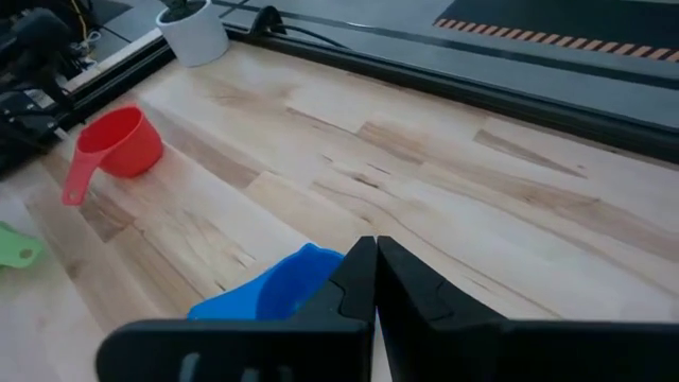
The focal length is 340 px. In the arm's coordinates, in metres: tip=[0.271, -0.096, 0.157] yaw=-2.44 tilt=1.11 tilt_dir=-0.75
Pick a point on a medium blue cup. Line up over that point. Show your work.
Medium blue cup: at (267, 298)
Going straight down, the gripper lands at: (420, 380)
Offset right in the image ≈ -0.096 m
Offset up in the image ≈ 0.047 m
Image right, in the arm's axes = (cos(yaw), sin(yaw)) = (cos(-2.44), sin(-2.44)) = (-0.764, -0.645)
Image up, in the arm's axes = (-sin(yaw), cos(yaw)) = (0.645, -0.764)
Move = offset right · image right + offset up · image up = -0.096 · (-0.764, -0.645) + 0.047 · (0.645, -0.764) = (0.104, 0.026) m
Goal = tip + move = (0.271, -0.096) + (0.104, 0.026) = (0.375, -0.070) m
Length of the move = √(0.104² + 0.026²) = 0.107 m
Lined up already (within 0.02 m)? 0.107 ≥ 0.02, so no
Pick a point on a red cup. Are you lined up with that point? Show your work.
Red cup: at (119, 146)
Going straight down, the gripper lands at: (420, 380)
Offset right in the image ≈ -0.307 m
Offset up in the image ≈ 0.246 m
Image right, in the arm's axes = (cos(yaw), sin(yaw)) = (cos(-2.44), sin(-2.44)) = (-0.764, -0.645)
Image up, in the arm's axes = (-sin(yaw), cos(yaw)) = (0.645, -0.764)
Move = offset right · image right + offset up · image up = -0.307 · (-0.764, -0.645) + 0.246 · (0.645, -0.764) = (0.393, 0.010) m
Goal = tip + move = (0.271, -0.096) + (0.393, 0.010) = (0.664, -0.086) m
Length of the move = √(0.393² + 0.010²) = 0.393 m
Lined up (within 0.02 m)? 0.393 ≥ 0.02, so no
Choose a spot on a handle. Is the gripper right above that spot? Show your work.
Handle: at (86, 162)
Going straight down, the gripper lands at: (420, 380)
Offset right in the image ≈ -0.347 m
Offset up in the image ≈ 0.233 m
Image right, in the arm's axes = (cos(yaw), sin(yaw)) = (cos(-2.44), sin(-2.44)) = (-0.764, -0.645)
Image up, in the arm's axes = (-sin(yaw), cos(yaw)) = (0.645, -0.764)
Move = offset right · image right + offset up · image up = -0.347 · (-0.764, -0.645) + 0.233 · (0.645, -0.764) = (0.415, 0.046) m
Goal = tip + move = (0.271, -0.096) + (0.415, 0.046) = (0.686, -0.050) m
Length of the move = √(0.415² + 0.046²) = 0.418 m
Lined up (within 0.02 m)? 0.418 ≥ 0.02, so no
